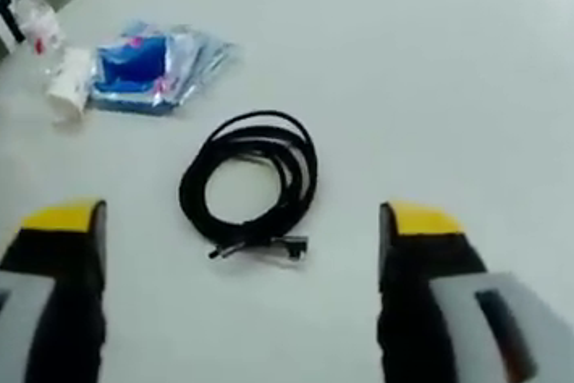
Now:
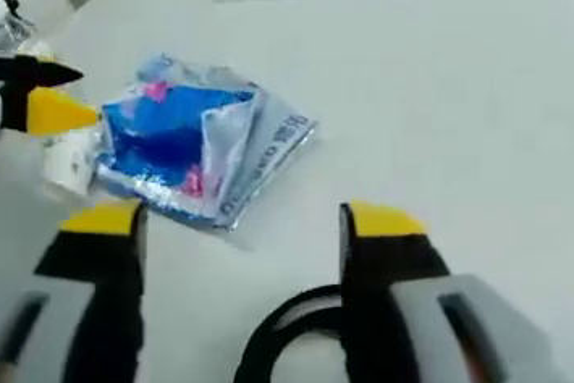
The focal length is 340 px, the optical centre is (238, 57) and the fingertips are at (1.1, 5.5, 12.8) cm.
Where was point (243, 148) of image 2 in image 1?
[192, 63]
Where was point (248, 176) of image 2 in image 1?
[194, 77]
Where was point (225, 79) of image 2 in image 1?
[183, 32]
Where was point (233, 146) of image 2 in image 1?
[186, 61]
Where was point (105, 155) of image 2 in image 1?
[98, 83]
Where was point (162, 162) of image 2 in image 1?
[138, 80]
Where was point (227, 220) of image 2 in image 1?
[178, 100]
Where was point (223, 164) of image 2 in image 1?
[179, 70]
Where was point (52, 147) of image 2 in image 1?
[61, 75]
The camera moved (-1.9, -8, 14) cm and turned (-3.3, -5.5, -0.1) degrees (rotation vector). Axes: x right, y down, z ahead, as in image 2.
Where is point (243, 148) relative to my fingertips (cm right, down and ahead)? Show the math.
Match in image 1: (192, 63)
Lens distortion: small
With the camera's turn undone = (192, 63) rotated by (3.3, 5.5, 0.1) degrees = (225, 43)
Disparity in y = 43 - 148 = -105 px
Pixels from centre = 43 - 57 = -14 px
Depth = (focal length · move down - pixels from centre · move ahead) / disparity = (340 · (-8) - (-14) · 14) / (-105) = (-2720 - (-196)) / (-105) = -2524 / (-105) = 24.0 cm
Right of the camera ≈ 0.3 cm
Down from the camera ≈ 6.6 cm
Offset = (right, down, depth) - fingertips = (0.3, 6.6, 24.0) - (1.1, 5.5, 12.8) = (-0.8, 1.1, 11.2) cm
Would closing now pinch that exact spot? no
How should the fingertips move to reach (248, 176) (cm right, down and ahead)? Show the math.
Match in image 1: (194, 77)
Lens distortion: small
With the camera's turn undone = (194, 77) rotated by (3.3, 5.5, 0.1) degrees = (227, 57)
Disparity in y = 57 - 176 = -119 px
Pixels from centre = 57 - 57 = 0 px
Depth = (focal length · move down - pixels from centre · move ahead) / disparity = (340 · (-8) - 0 · 14) / (-119) = (-2720 - 0) / (-119) = -2720 / (-119) = 22.9 cm
Right of the camera ≈ 0.7 cm
Down from the camera ≈ 8.5 cm
Offset = (right, down, depth) - fingertips = (0.7, 8.5, 22.9) - (1.1, 5.5, 12.8) = (-0.4, 3.0, 10.1) cm
Would closing now pinch that exact spot? no
